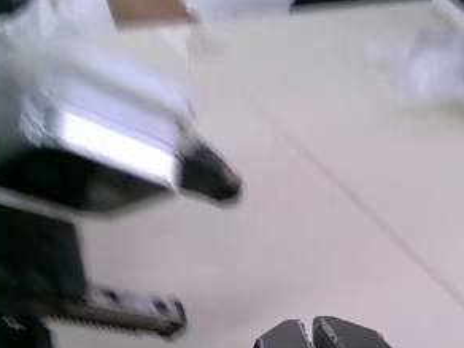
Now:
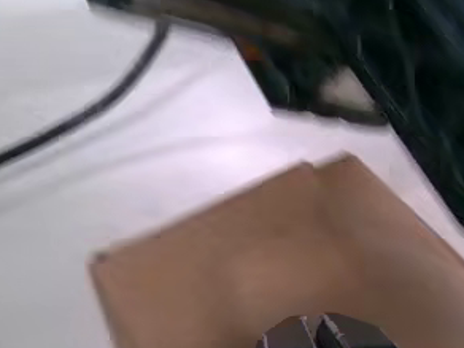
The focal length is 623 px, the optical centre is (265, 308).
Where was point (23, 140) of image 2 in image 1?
out of view
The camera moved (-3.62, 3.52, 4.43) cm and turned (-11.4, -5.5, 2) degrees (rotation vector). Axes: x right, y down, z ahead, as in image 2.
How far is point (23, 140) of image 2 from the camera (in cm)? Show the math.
Match in image 1: out of view, so can't triangulate
Depth ≈ 23.0 cm
